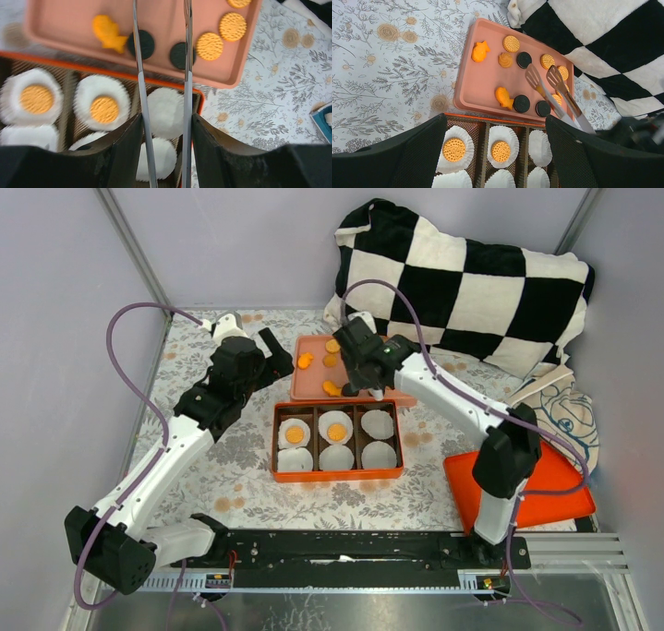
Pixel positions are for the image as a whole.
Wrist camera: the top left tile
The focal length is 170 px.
In the direction the gripper is pointing, how far off is the black cookies at column 179, row 55? Answer: 150mm
Do I correct left or right to get aligned with the black cookies at column 179, row 55? Answer: Right
